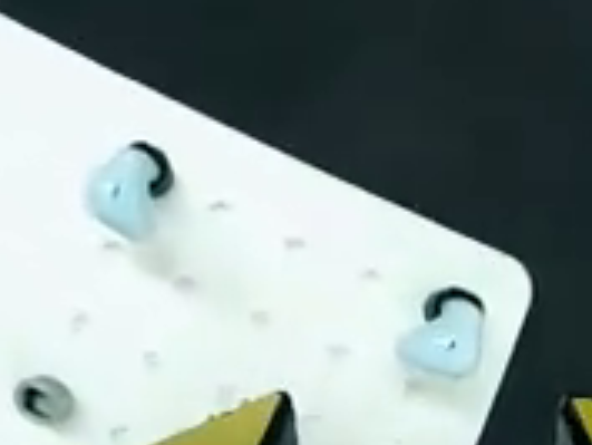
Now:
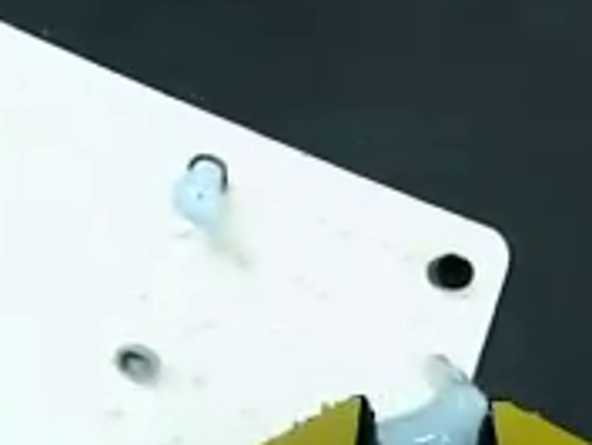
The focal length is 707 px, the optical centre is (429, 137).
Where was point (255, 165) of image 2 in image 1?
[208, 160]
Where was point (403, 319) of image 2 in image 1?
[390, 368]
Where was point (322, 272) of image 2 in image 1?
[287, 301]
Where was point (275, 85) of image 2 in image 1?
[246, 65]
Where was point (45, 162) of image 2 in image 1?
out of view
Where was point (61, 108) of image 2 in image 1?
out of view
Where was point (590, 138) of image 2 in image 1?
out of view
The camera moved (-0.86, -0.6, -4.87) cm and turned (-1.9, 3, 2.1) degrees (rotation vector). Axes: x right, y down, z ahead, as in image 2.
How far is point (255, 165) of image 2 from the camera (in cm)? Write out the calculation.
Same point in image 1: (208, 160)
Lens distortion: too large to triangulate
Depth ≈ 21.4 cm
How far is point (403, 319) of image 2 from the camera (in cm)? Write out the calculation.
Same point in image 1: (390, 368)
Lens distortion: too large to triangulate
Depth ≈ 21.5 cm
